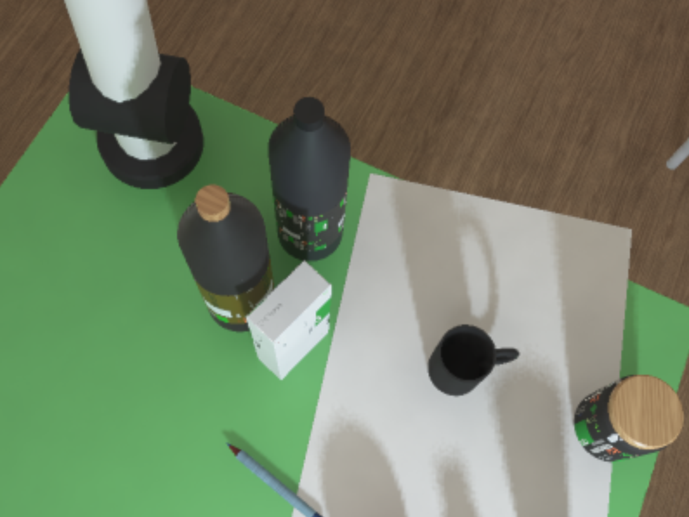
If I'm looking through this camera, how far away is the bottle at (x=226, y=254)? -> Estimated at 750 mm.
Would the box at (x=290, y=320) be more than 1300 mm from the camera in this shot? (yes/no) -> no
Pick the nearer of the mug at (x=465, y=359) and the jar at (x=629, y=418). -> It looks like the jar is nearer.
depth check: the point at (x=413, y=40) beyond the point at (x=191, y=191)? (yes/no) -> yes
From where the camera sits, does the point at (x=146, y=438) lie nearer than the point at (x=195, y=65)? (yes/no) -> yes
